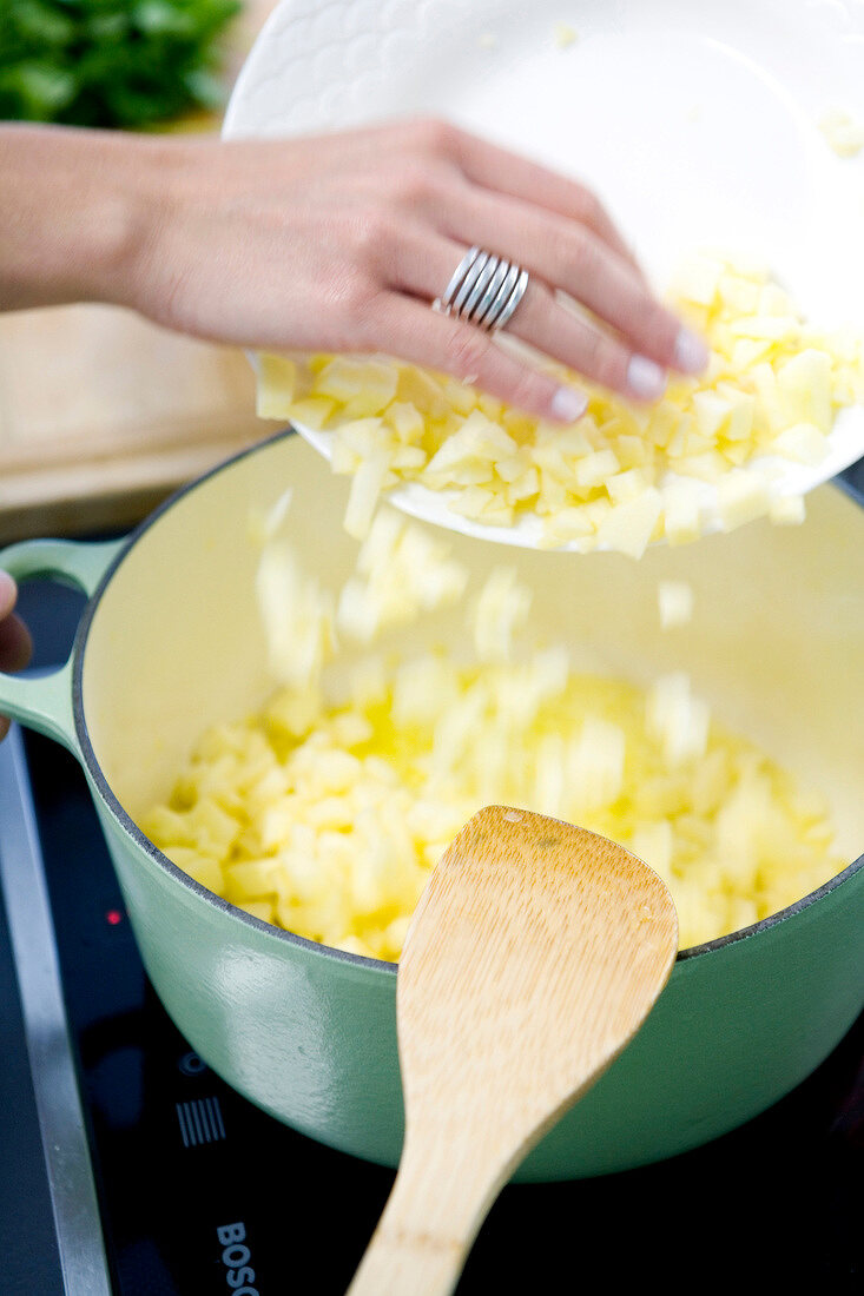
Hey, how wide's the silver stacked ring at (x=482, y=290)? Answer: Best guess: 2.2 centimetres.
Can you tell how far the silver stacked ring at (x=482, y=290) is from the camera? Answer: About 40.7 centimetres.
